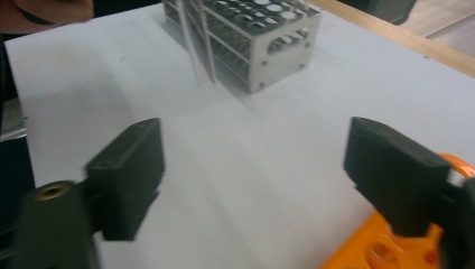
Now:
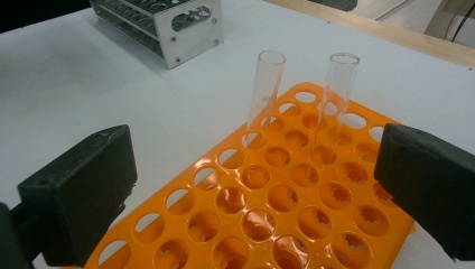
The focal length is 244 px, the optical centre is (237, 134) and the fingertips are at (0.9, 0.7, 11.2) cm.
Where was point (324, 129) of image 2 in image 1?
out of view
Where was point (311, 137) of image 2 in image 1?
out of view
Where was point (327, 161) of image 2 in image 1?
out of view
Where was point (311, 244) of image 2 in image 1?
out of view
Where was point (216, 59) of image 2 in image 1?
[302, 89]
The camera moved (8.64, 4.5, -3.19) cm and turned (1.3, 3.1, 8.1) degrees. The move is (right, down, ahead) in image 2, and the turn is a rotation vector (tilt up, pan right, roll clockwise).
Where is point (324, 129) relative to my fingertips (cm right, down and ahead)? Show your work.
Same point in image 1: out of view, so can't triangulate
Estimated depth ≈ 15.4 cm
Right of the camera = (x − centre x) × depth / focal length = (324 − 237) × 15.4 / 244 = 5.5 cm
Down from the camera = (y − centre y) × depth / focal length = (129 − 134) × 15.4 / 244 = -0.3 cm
From the fingertips = (right, down, depth) − fingertips = (5.5, -0.3, 15.4) − (0.9, 0.7, 11.2) = (4.6, -1.0, 4.2) cm
Between the fingers? no
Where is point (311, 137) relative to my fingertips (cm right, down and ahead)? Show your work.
Same point in image 1: out of view, so can't triangulate
Estimated depth ≈ 17.9 cm
Right of the camera = (x − centre x) × depth / focal length = (311 − 237) × 17.9 / 244 = 5.4 cm
Down from the camera = (y − centre y) × depth / focal length = (137 − 134) × 17.9 / 244 = 0.2 cm
From the fingertips = (right, down, depth) − fingertips = (5.4, 0.2, 17.9) − (0.9, 0.7, 11.2) = (4.5, -0.5, 6.7) cm
Between the fingers? no
